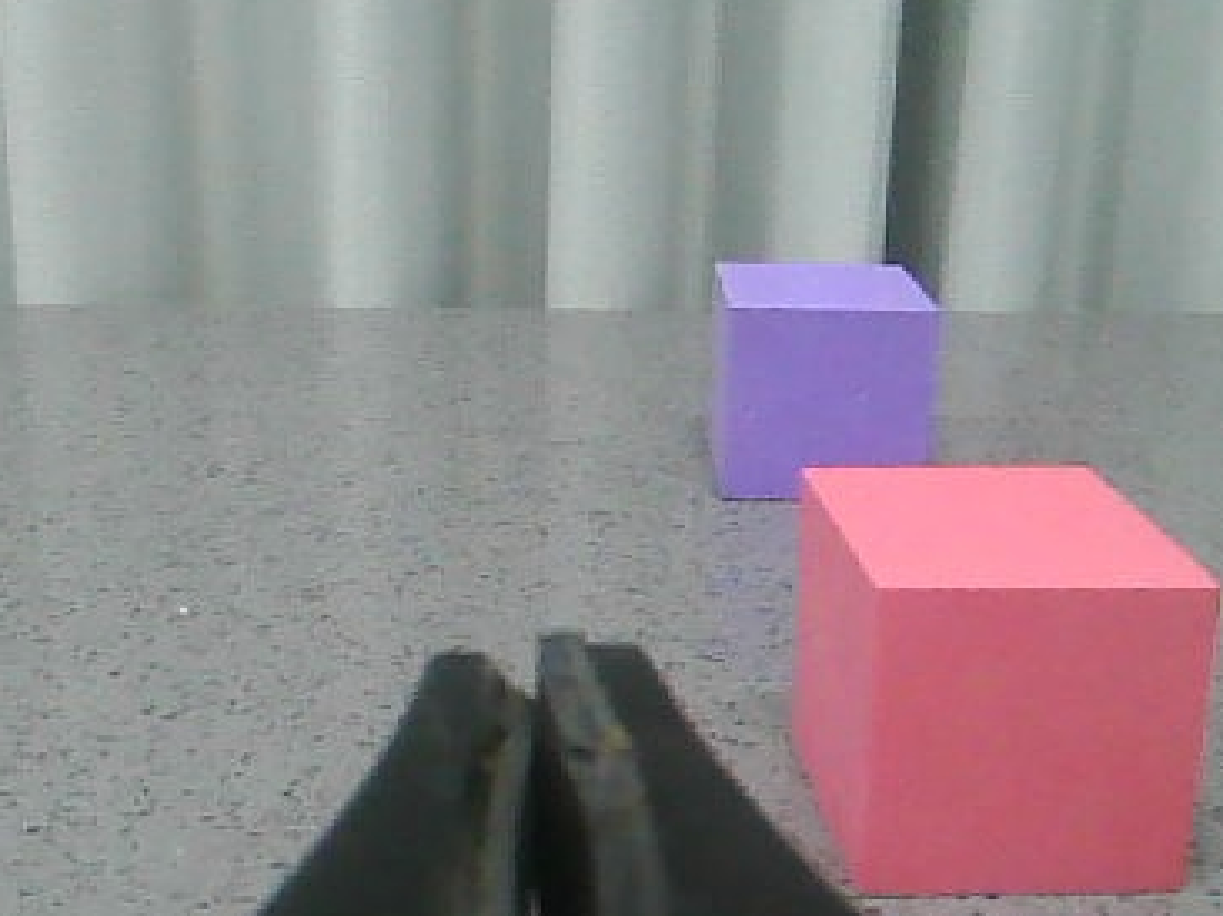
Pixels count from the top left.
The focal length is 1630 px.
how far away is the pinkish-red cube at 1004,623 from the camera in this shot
28.2 cm, roughly.
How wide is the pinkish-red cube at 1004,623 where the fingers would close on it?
I'd estimate 8.0 cm.
